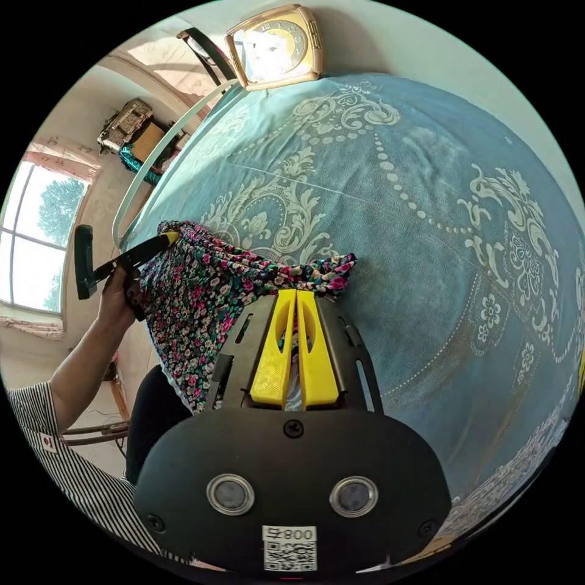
Input: The surface at (x=428, y=219) — depth?
Output: The surface at (x=428, y=219) sits about 14.8 cm away.
Input: what is the distance from camera to the surface at (x=191, y=283) minus the distance to the surface at (x=423, y=381)
Output: About 9.5 cm further away.
Input: The surface at (x=340, y=184) vs the surface at (x=371, y=293), which is nearer the lens?
Output: The surface at (x=371, y=293) is closest.
Input: As seen in the photo, which lies farther from the camera: the surface at (x=248, y=222) or the surface at (x=234, y=386)?
Output: Looks like the surface at (x=248, y=222).
